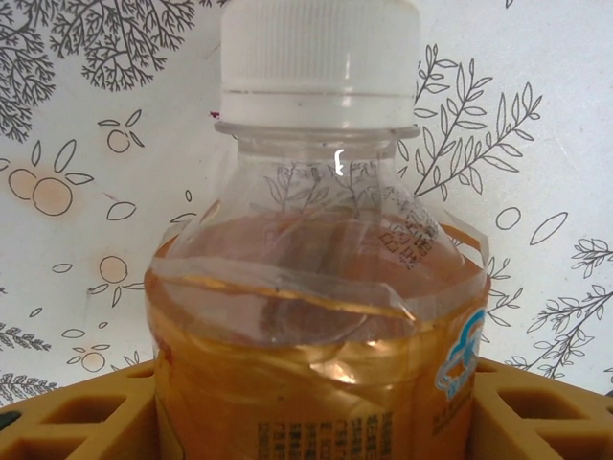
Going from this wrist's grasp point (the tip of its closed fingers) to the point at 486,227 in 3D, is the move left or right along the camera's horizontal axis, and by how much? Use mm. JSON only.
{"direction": "right", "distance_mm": 46}

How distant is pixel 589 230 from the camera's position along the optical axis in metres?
0.097

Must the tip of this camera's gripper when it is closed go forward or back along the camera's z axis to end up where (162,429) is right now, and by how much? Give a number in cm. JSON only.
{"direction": "back", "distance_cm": 2.8}

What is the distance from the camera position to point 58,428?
0.061 metres

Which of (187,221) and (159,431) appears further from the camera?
(187,221)

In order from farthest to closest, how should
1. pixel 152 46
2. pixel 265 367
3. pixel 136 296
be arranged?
pixel 136 296 > pixel 152 46 > pixel 265 367

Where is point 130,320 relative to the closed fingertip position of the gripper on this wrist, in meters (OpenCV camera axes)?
(-0.052, -0.008, 0.017)

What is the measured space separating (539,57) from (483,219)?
39 mm

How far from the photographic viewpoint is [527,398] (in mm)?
71

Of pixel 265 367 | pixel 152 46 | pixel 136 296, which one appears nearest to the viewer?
pixel 265 367

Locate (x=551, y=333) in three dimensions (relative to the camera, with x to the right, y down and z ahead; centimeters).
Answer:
(7.2, 3.0, 10.8)

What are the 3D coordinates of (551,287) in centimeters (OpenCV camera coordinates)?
(6.9, 1.6, 10.3)

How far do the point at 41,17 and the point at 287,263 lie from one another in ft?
0.257

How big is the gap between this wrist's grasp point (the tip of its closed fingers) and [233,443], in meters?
0.042

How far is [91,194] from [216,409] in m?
0.070

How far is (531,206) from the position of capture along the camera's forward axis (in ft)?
0.312

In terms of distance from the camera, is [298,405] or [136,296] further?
[136,296]

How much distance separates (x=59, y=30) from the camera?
0.274 ft

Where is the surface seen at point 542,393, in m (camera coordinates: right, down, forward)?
(0.045, 0.030, 0.070)

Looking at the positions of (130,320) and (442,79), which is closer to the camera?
(442,79)

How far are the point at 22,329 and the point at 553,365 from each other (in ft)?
0.525

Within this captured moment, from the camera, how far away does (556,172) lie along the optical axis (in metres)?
0.092

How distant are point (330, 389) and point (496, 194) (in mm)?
70

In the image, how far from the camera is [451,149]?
0.298 feet

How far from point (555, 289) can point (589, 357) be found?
28mm

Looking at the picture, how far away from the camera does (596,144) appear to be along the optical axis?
0.293 ft

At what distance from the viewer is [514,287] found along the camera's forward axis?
0.103m
